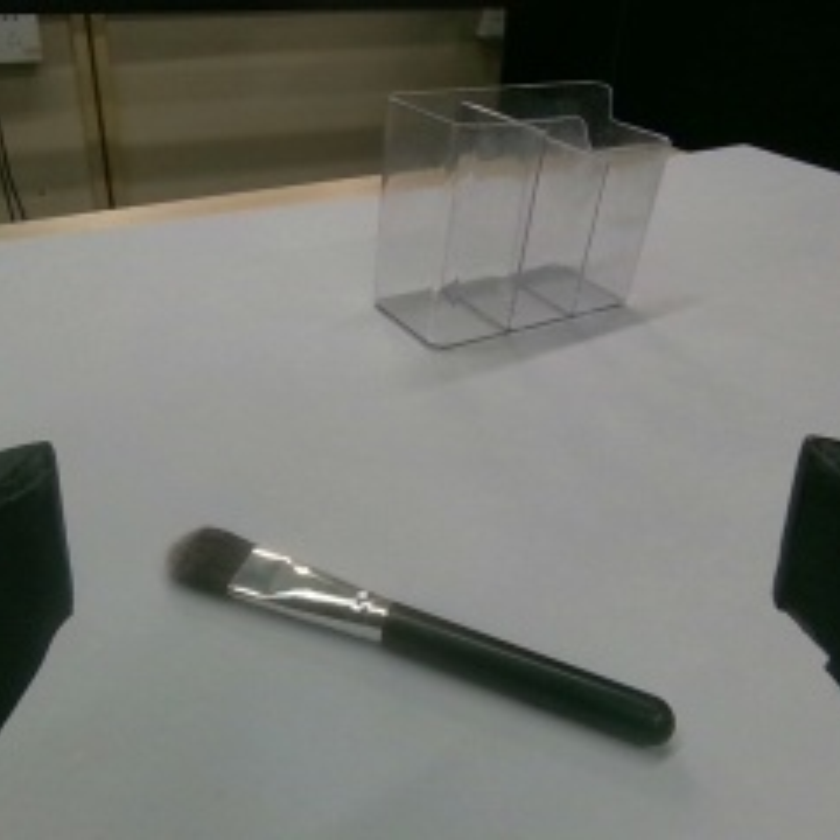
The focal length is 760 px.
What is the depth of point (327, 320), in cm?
36.9
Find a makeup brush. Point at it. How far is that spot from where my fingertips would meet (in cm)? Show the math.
Where the fingertips would meet: at (412, 471), depth ≈ 11.4 cm
Makeup brush: at (218, 565), depth ≈ 22.9 cm
Ahead = object depth - fingertip depth = 22.9 - 11.4 = 11.5 cm
Right of the fingertips ≈ -4.8 cm
Down from the fingertips ≈ 3.6 cm
Total distance = √(ahead² + right² + down²) = √(11.5² + (-4.8)² + 3.6²) = 13.0 cm
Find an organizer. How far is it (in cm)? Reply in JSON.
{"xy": [519, 176], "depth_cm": 31.6}
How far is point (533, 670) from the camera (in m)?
0.194
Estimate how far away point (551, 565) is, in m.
0.239
